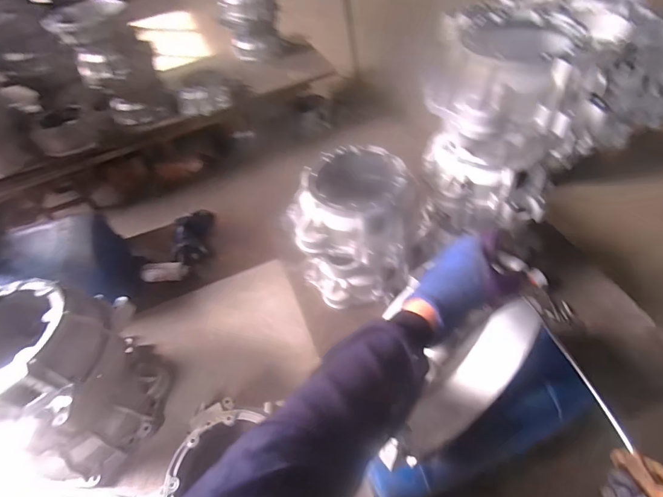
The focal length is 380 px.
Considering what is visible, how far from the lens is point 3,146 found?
6.424 ft

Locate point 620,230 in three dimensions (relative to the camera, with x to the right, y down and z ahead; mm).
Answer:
(1595, -99, 1996)

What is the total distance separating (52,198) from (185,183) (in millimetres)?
697

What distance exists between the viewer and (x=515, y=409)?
31.44 inches

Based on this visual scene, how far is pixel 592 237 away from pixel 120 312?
2.38 m

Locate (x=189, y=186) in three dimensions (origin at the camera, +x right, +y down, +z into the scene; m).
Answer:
(-0.858, -0.377, 2.346)

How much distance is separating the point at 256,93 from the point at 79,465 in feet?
6.08

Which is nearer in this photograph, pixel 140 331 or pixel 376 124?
pixel 140 331

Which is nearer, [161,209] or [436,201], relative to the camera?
[436,201]

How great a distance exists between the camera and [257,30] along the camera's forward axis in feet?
7.28

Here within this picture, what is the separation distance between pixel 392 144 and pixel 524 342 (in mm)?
1672

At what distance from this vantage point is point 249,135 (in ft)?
7.51

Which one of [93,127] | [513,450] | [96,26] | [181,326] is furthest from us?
[93,127]

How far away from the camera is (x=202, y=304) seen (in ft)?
4.03

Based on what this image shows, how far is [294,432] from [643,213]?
2.34 metres

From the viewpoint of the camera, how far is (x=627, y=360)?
3.038 feet

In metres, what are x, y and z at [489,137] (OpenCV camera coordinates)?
(0.334, -0.235, 0.779)

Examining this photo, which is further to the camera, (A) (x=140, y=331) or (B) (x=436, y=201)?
(A) (x=140, y=331)

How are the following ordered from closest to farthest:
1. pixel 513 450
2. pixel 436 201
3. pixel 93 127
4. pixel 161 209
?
pixel 513 450
pixel 436 201
pixel 93 127
pixel 161 209

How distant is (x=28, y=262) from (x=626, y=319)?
1663 mm

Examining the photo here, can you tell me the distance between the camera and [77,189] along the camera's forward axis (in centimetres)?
209.2

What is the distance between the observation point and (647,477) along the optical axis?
1.205 ft

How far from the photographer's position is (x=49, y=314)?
0.77m
